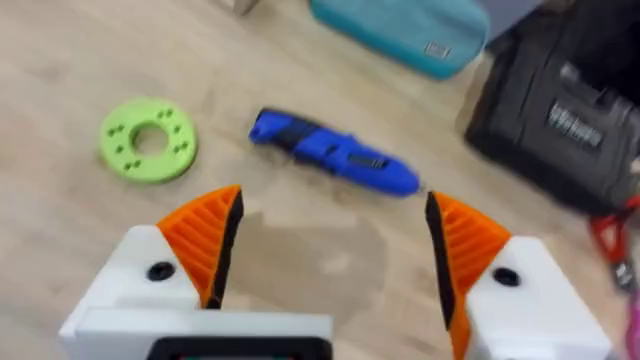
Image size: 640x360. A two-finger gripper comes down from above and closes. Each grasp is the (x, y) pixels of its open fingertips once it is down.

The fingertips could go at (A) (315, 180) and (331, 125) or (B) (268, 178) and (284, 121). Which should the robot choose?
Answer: A

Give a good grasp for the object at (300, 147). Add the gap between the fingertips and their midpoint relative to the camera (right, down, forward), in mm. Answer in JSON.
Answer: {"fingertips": [[325, 183], [345, 129]], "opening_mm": 72, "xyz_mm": [14, -22, 431]}

